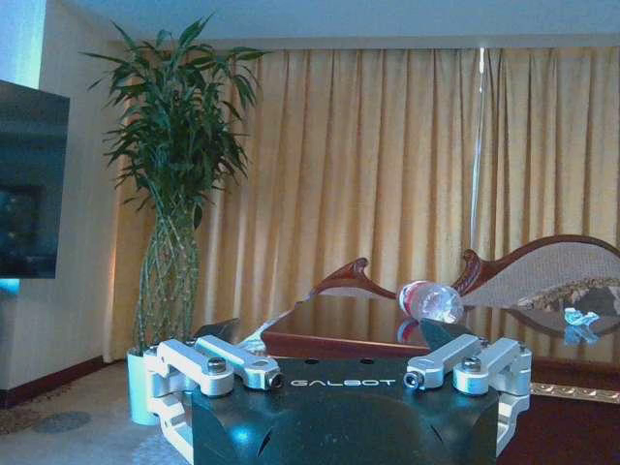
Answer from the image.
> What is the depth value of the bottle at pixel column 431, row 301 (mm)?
554 millimeters
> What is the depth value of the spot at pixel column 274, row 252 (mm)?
2631 millimeters
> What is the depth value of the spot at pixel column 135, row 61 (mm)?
1965 millimeters
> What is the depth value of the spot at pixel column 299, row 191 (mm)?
2629 millimeters
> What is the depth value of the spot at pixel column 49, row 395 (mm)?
2155 millimeters
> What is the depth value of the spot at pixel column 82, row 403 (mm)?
2081 millimeters
